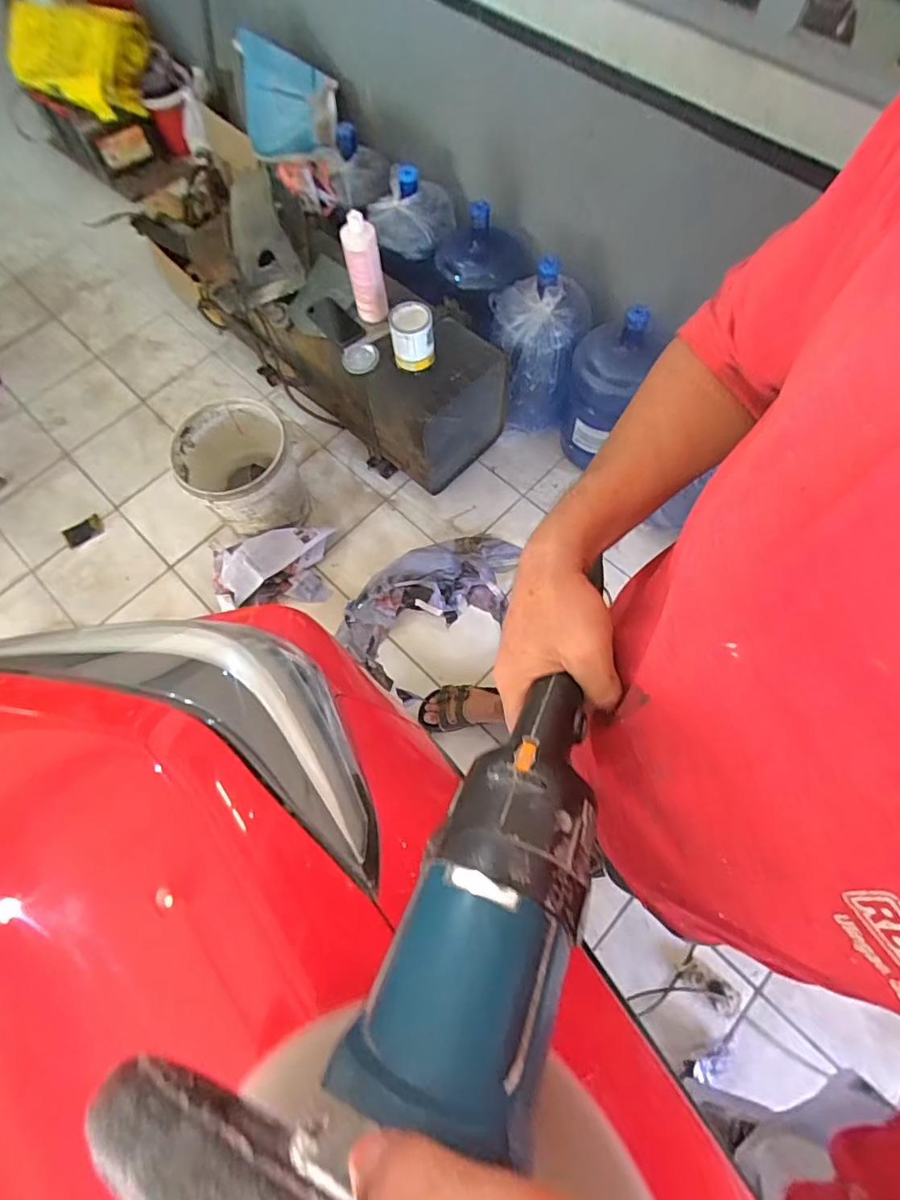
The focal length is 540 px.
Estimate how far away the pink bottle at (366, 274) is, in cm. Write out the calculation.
Opposite edges: (352, 209), (377, 324)
Physical size ~ 29.1 cm
Apparent size = sqrt((377 - 352)**2 + (324 - 209)**2) = 118 px
Distance = focal length * physical size / apparent size = 540 * 29.1 / 118 = 133.2 cm
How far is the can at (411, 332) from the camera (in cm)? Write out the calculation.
Opposite edges: (407, 301), (418, 372)
Physical size ~ 17.6 cm
Apparent size = sqrt((418 - 407)**2 + (372 - 301)**2) = 72 px
Distance = focal length * physical size / apparent size = 540 * 17.6 / 72 = 132.0 cm
